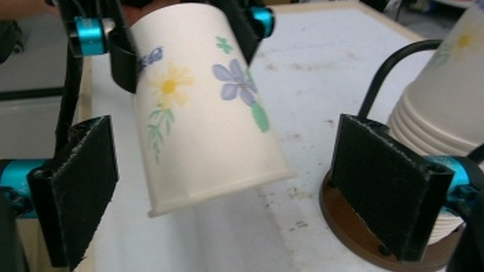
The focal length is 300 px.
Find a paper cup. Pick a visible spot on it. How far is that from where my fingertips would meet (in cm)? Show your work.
Where the fingertips would meet: at (223, 166), depth ~ 11.2 cm
Paper cup: at (213, 154), depth ~ 10.1 cm
Forward = object depth - fingertip depth = 10.1 - 11.2 = -1.1 cm
Right of the fingertips ~ -0.4 cm
Down from the fingertips ~ -0.5 cm
Straight-line distance = sqrt(forward**2 + right**2 + down**2) = sqrt((-1.1)**2 + (-0.4)**2 + (-0.5)**2) = 1.3 cm
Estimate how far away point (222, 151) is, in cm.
10.1
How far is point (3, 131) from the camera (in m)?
1.306
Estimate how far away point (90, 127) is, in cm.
9.3
